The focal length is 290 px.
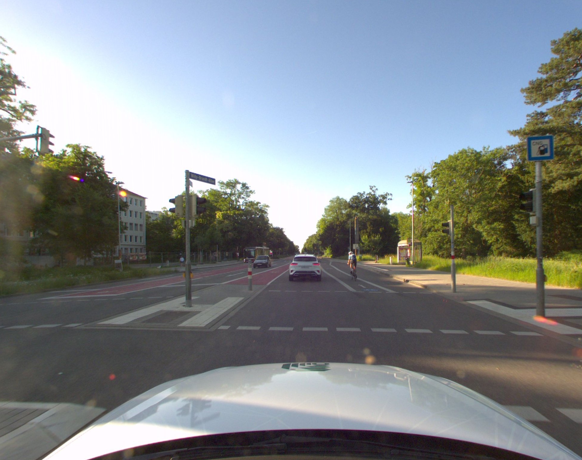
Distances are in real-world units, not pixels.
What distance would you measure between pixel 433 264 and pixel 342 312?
68.4 ft

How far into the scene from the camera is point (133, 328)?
6069 mm

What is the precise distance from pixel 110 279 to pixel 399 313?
69.1 ft

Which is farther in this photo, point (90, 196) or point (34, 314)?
point (90, 196)

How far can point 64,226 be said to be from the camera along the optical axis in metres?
27.8

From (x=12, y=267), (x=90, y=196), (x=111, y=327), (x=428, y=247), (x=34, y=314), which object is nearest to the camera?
(x=111, y=327)

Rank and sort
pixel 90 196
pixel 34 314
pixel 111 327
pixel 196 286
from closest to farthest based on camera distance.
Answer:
pixel 111 327, pixel 34 314, pixel 196 286, pixel 90 196

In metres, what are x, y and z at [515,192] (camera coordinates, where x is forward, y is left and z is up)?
(51.54, -40.50, 6.57)

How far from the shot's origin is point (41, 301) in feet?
38.3

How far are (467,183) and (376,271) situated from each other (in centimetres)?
3075

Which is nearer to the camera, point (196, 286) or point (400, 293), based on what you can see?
point (400, 293)

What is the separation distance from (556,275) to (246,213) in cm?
6716

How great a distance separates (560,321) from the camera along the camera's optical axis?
613cm

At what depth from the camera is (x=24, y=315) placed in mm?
8307

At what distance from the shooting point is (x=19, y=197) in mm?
22447

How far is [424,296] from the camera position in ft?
33.5

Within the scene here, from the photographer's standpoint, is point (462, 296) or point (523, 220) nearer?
point (462, 296)

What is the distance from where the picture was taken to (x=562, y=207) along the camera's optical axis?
3899 centimetres

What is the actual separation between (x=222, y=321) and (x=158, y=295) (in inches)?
210

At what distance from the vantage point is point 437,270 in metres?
21.5

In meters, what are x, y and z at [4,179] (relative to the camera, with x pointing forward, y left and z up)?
(22.28, 20.75, 3.57)

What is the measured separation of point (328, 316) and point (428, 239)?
134ft

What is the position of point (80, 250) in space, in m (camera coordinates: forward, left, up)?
(29.90, 20.99, -2.13)
